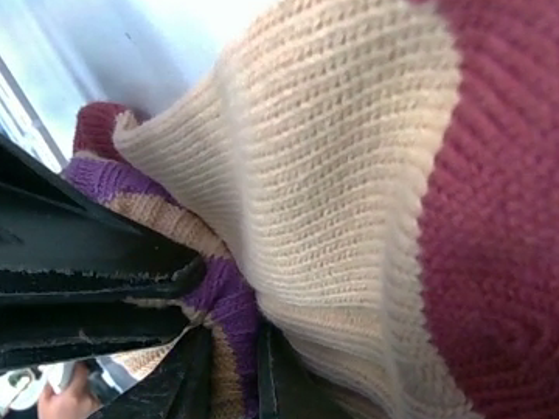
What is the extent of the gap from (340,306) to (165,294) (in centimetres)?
4.1

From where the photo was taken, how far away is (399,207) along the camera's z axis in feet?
0.248

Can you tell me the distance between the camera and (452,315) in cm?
7.3

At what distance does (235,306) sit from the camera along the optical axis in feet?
0.430

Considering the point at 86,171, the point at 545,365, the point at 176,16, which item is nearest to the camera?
the point at 545,365

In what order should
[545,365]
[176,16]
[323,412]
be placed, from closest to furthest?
[545,365], [323,412], [176,16]

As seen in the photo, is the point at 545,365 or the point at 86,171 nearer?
the point at 545,365

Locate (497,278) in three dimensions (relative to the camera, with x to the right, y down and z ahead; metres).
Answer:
(0.023, 0.007, 0.065)

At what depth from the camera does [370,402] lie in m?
0.109

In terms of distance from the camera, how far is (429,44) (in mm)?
62

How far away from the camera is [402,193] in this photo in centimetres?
7.5

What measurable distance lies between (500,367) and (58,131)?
0.705ft

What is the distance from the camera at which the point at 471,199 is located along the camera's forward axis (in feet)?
0.207

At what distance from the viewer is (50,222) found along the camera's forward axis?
0.418ft

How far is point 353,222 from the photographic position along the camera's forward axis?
0.085 metres

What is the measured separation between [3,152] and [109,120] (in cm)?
2.8

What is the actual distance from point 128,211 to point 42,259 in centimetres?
3.0

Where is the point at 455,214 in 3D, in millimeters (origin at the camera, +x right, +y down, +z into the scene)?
(19, 1, 66)

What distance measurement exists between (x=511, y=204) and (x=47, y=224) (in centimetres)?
9.8

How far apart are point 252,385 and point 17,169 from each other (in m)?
0.071

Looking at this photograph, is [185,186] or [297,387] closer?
[297,387]

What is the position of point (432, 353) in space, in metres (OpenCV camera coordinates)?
(0.020, 0.019, 0.080)
